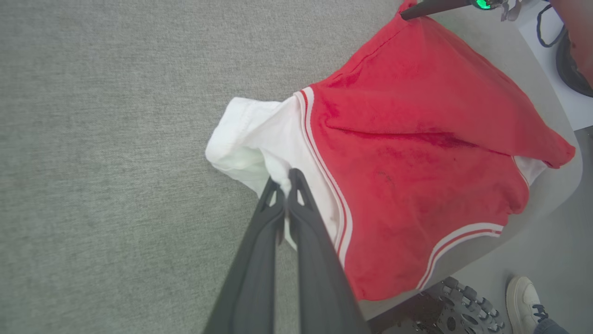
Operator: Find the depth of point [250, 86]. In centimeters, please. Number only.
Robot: 17.9
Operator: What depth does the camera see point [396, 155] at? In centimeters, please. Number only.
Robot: 21.3
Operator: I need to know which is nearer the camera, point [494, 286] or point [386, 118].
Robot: point [386, 118]
